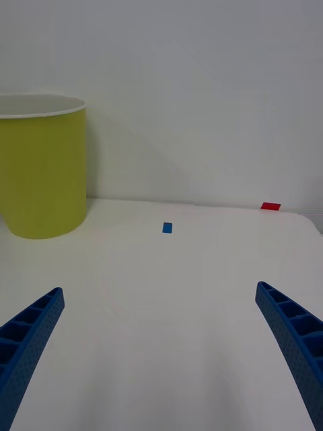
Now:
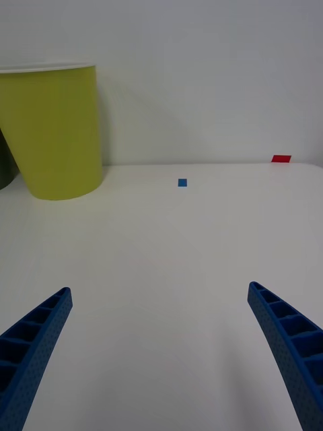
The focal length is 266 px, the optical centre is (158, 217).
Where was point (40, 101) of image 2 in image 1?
[20, 145]
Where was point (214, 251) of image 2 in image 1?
[190, 322]
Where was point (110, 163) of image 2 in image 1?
[96, 196]
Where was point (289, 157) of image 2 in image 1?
[279, 205]
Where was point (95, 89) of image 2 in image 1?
[83, 130]
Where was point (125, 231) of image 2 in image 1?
[100, 286]
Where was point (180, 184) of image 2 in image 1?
[164, 229]
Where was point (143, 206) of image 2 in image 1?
[123, 255]
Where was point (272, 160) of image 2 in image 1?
[262, 207]
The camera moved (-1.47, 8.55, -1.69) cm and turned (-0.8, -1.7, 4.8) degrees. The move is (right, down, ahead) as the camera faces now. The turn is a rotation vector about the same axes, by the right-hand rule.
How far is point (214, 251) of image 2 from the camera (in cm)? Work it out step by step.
Match in image 1: (190, 322)
Lens distortion: small
With the camera's turn undone = (190, 322) rotated by (0.8, 1.7, -4.8) degrees = (206, 315)
Disparity in y = 315 - 251 = 64 px
Pixels from centre = 315 - 217 = 98 px
Depth = (focal length · move down - pixels from centre · move ahead) / disparity = (266 · 8.55 - 98 · (-1.69)) / 64 = (2274.3 - (-165.62)) / 64 = 2439.92 / 64 = 38.1 cm
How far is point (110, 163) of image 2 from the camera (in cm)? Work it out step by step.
Match in image 1: (96, 196)
Lens distortion: small
With the camera's turn undone = (96, 196) rotated by (0.8, 1.7, -4.8) degrees = (103, 197)
Disparity in y = 197 - 163 = 34 px
Pixels from centre = 197 - 217 = -20 px
Depth = (focal length · move down - pixels from centre · move ahead) / disparity = (266 · 8.55 - (-20) · (-1.69)) / 34 = (2274.3 - 33.8) / 34 = 2240.5 / 34 = 65.9 cm
